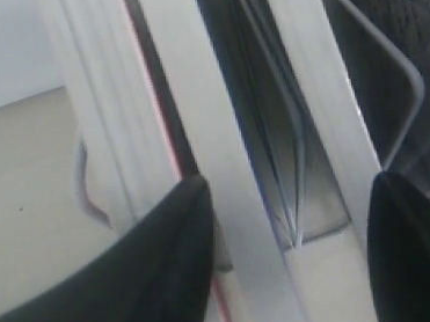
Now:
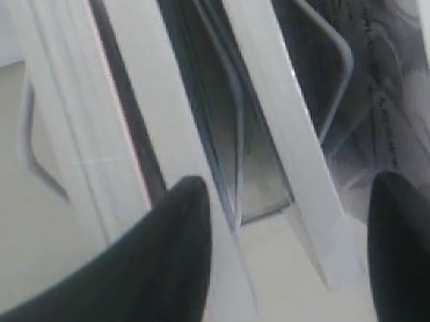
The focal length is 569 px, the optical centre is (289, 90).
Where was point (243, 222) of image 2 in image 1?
[305, 240]
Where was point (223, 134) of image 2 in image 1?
[282, 151]
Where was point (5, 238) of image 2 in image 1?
[69, 255]
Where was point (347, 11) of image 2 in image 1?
[415, 30]
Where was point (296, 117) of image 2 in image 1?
[363, 160]
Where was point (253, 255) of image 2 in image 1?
[315, 275]
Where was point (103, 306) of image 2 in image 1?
on the gripper
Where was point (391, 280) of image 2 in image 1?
on the gripper
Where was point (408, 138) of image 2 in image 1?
out of view
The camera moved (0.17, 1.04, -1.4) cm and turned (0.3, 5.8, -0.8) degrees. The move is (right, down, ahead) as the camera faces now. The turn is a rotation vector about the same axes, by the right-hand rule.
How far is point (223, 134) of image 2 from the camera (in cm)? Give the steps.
In image 1: (282, 151)
Lens distortion: small
Without the rotation = (282, 151) rotated by (-0.3, -5.8, 0.8) degrees = (223, 154)
Disparity in y = 154 - 134 = 20 px
Pixels from centre = 154 - 90 = 64 px
Depth = (focal length × move down - pixels from centre × move ahead) / disparity = (569 × 1.04 - 64 × (-1.4)) / 20 = (591.76 - (-89.6)) / 20 = 681.36 / 20 = 34.1 cm
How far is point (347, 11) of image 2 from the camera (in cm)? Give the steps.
In image 1: (415, 30)
Lens distortion: small
Without the rotation = (415, 30) rotated by (-0.3, -5.8, 0.8) degrees = (356, 35)
Disparity in y = 35 - 11 = 24 px
Pixels from centre = 35 - 90 = -55 px
Depth = (focal length × move down - pixels from centre × move ahead) / disparity = (569 × 1.04 - (-55) × (-1.4)) / 24 = (591.76 - 77) / 24 = 514.76 / 24 = 21.4 cm
